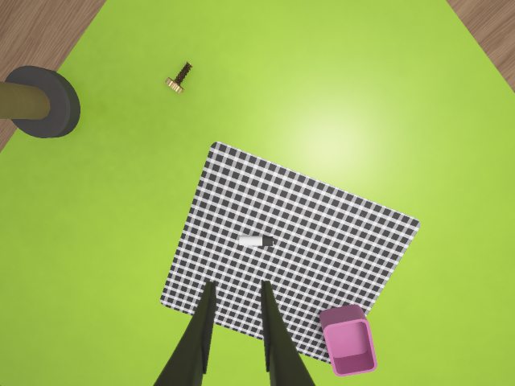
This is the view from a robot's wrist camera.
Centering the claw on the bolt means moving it 7.9 cm to the left and 11.1 cm up.
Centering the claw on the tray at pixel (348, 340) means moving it 17.1 cm to the right and 29.1 cm down.
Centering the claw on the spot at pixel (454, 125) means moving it 27.9 cm to the right and 5.4 cm up.
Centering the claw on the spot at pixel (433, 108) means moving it 24.9 cm to the right and 7.5 cm up.
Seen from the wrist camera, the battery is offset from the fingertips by 1.6 cm to the right.
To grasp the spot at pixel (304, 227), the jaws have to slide right.
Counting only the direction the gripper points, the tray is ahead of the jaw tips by 24.1 cm.
